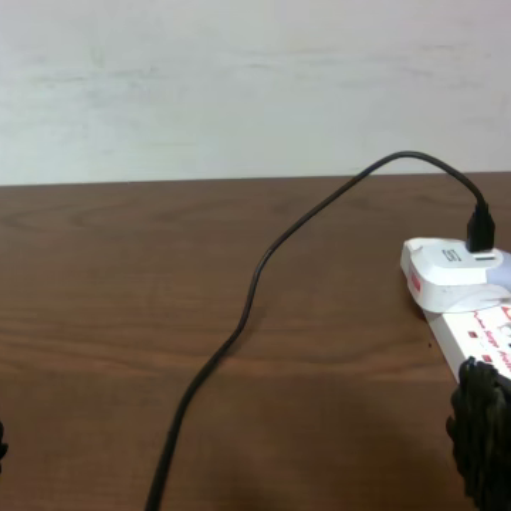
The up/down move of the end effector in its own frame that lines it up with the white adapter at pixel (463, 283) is 76 mm down.
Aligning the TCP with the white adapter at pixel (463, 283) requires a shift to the right.
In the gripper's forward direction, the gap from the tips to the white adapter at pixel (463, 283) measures 203 mm.
